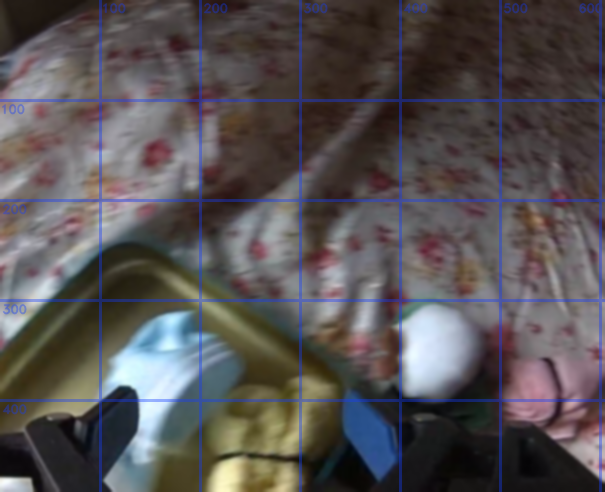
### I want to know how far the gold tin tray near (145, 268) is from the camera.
Approximately 11.7 inches.

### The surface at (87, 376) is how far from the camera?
10.0 inches from the camera.

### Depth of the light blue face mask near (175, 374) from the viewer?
I'd estimate 7.9 inches.

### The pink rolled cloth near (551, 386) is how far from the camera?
Somewhere near 9.3 inches.

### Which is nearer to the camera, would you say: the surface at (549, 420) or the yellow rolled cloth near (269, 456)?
The yellow rolled cloth near (269, 456) sits closer.

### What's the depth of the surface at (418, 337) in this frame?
Around 9.1 inches.

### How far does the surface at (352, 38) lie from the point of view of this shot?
Somewhere near 15.6 inches.

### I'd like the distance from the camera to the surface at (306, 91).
Somewhere near 13.7 inches.

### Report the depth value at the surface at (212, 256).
Its depth is about 12.3 inches.

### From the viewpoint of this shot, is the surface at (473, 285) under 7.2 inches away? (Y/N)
N

